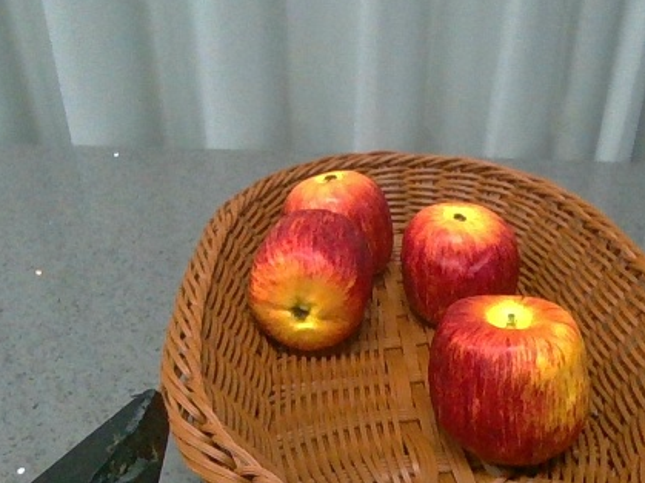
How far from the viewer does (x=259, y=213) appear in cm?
39.7

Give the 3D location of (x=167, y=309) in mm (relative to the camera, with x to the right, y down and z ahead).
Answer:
(-99, 44, 398)

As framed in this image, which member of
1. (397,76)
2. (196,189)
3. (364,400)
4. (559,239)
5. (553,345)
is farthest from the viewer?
(397,76)

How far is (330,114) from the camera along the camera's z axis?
68.8 centimetres

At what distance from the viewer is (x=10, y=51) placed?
699mm

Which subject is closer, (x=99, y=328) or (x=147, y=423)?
(x=147, y=423)

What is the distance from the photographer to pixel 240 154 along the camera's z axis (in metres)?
0.675

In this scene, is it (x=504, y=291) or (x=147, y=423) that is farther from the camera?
(x=504, y=291)

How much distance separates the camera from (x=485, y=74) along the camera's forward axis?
2.120 feet

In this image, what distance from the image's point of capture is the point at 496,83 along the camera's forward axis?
0.639 metres

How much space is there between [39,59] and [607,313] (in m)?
0.637

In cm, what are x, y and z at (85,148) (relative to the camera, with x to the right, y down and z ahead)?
(-26.0, -10.2, 69.7)

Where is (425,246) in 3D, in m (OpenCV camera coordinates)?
(0.057, 0.003, 0.338)

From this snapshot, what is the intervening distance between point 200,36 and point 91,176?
7.04 inches

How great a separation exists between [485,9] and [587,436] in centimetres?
47.7

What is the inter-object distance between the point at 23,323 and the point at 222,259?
0.149 m

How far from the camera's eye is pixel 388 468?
0.262 metres

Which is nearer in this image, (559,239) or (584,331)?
(584,331)

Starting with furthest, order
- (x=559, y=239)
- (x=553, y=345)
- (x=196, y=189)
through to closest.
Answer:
(x=196, y=189) → (x=559, y=239) → (x=553, y=345)

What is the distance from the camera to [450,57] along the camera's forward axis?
2.151 ft

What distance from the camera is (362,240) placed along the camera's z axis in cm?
33.5

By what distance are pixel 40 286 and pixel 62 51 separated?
0.323 meters

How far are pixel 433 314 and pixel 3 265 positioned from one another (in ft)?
1.031
